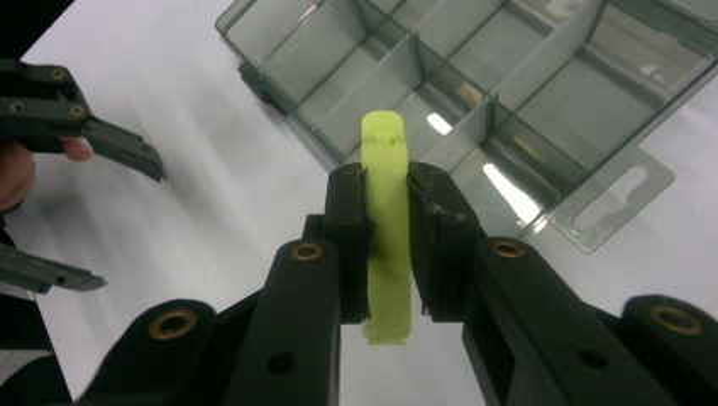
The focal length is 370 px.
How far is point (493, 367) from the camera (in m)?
0.064
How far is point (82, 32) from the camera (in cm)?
31.7
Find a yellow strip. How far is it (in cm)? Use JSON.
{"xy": [385, 154], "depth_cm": 9.5}
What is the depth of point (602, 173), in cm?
13.6
